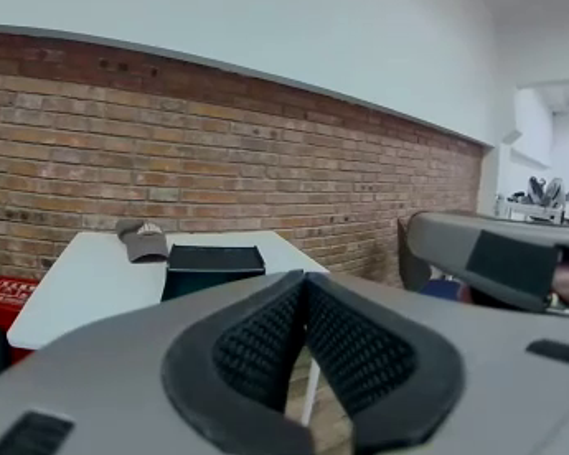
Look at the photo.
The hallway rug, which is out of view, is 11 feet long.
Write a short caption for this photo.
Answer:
Gripper facing a white table by a brick wall
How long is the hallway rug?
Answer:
11 feet
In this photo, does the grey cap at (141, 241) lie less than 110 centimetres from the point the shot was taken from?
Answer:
yes
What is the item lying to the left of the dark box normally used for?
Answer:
Wearing on the head
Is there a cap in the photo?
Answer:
Yes, there is.
